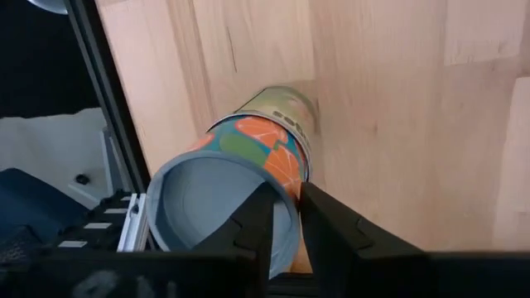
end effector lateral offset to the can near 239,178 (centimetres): 2.0 to the left
